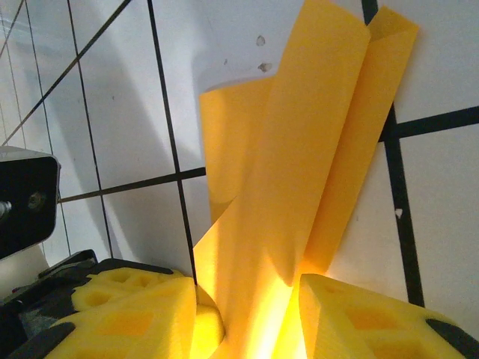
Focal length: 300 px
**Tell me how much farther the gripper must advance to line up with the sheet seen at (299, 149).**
roughly 17 mm

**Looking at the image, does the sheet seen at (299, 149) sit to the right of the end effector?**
yes

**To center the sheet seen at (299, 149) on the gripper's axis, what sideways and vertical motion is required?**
right 16 mm; up 41 mm

